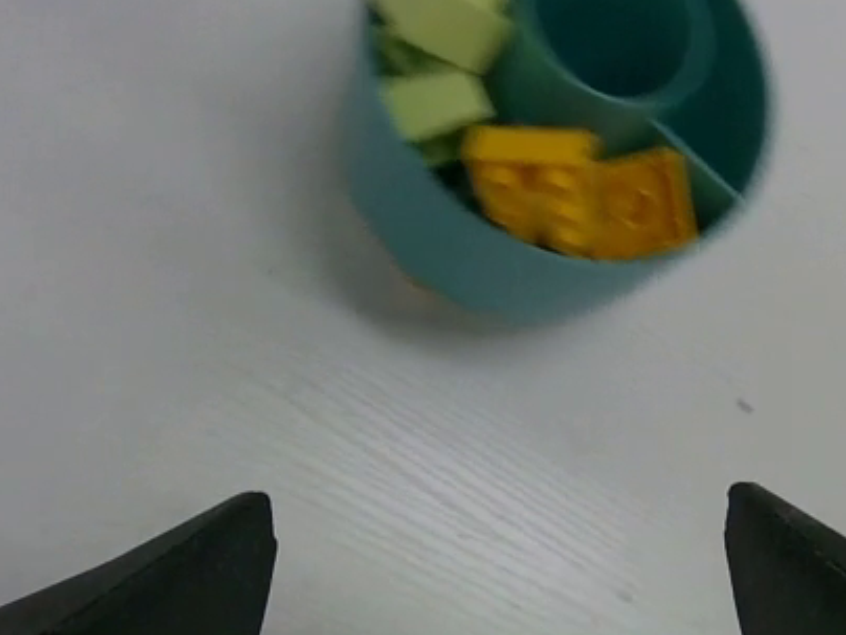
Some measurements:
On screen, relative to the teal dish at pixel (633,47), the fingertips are lower.
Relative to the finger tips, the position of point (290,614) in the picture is lower.
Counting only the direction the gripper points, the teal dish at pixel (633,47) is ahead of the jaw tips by 19.8 cm.
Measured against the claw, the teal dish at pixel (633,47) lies right.
